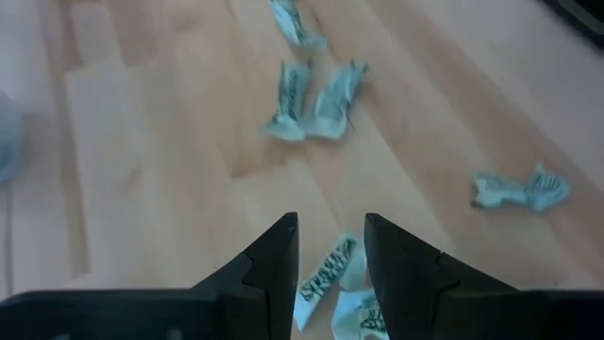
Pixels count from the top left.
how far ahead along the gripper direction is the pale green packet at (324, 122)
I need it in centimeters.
The pale green packet at (324, 122) lies ahead of the gripper tips, along the gripper axis, by 7.8 centimeters.
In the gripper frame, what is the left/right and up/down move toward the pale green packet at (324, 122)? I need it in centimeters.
To center the pale green packet at (324, 122) on the tool axis, the gripper moves 0.1 centimeters to the right and 2.3 centimeters up.
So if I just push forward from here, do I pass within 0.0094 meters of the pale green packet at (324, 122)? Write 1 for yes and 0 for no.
0
